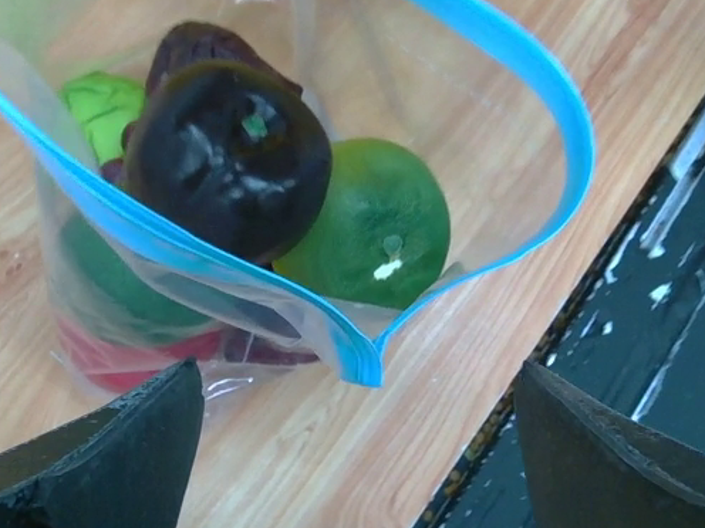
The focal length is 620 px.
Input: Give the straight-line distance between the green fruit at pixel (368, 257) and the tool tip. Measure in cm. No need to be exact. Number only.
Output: 8
